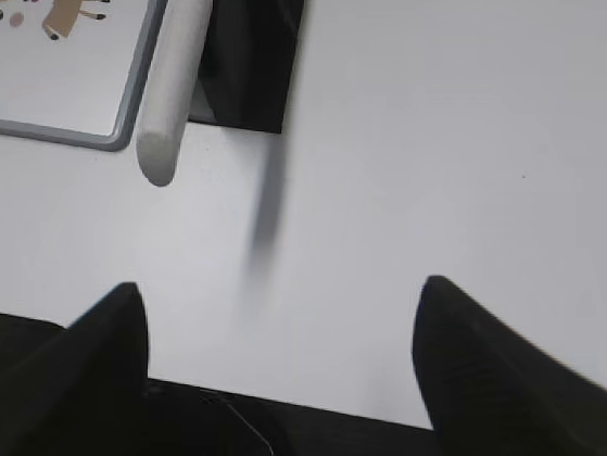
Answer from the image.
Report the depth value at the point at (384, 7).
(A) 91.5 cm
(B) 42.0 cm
B
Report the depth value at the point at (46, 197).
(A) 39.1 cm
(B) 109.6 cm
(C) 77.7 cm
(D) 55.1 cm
A
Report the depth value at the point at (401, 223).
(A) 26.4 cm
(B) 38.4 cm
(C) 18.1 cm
B
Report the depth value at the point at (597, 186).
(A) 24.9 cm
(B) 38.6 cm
B
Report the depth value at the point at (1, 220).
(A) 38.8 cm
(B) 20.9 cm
A
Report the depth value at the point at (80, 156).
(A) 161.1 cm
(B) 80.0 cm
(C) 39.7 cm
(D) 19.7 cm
C
